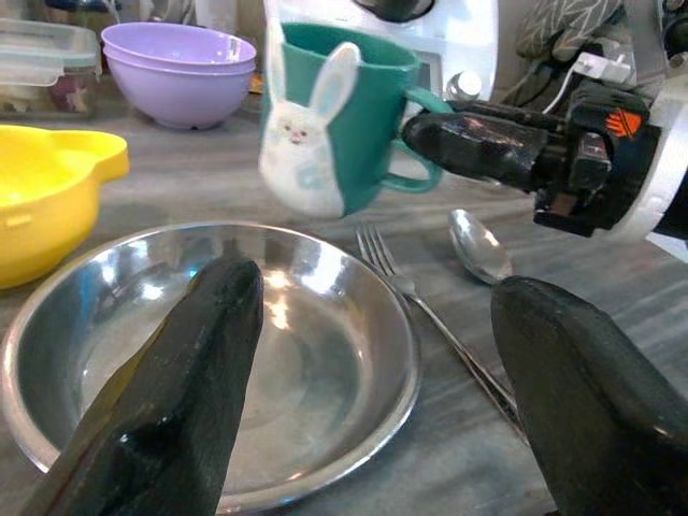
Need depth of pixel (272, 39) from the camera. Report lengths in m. It's roughly 0.203 meters from the lens.
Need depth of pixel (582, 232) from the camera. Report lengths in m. It's roughly 0.202 meters from the lens.
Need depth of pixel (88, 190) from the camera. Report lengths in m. It's roughly 0.214 meters from the lens.
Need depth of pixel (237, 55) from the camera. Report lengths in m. It's roughly 0.459 meters from the lens.
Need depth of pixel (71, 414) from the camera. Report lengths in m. It's roughly 0.151 meters from the lens.
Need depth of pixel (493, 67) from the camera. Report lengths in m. It's roughly 0.541 meters from the lens.
